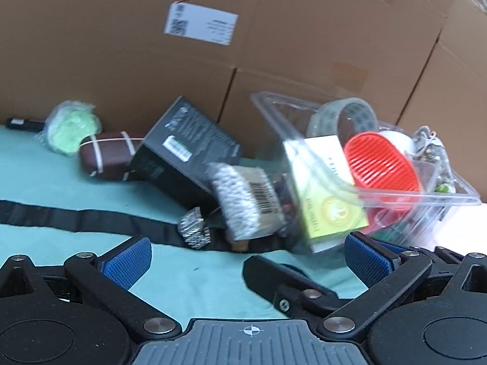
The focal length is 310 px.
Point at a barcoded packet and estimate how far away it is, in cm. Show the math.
Position in the image: (249, 201)
Opposite edges: (235, 165), (260, 237)
Apparent size = √((260 − 235)² + (237 − 165)²) = 76 px
Physical size ≈ 7.6 cm
Depth = focal length × physical size / apparent size = 310 × 7.6 / 76 = 31.0 cm
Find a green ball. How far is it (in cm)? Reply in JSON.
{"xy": [73, 127], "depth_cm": 33.7}
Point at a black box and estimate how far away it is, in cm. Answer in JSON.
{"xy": [188, 148], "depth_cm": 31.5}
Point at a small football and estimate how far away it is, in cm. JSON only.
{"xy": [108, 156], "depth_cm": 30.8}
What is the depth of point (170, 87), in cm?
37.8
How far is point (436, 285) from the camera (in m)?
0.082
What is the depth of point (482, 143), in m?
0.670
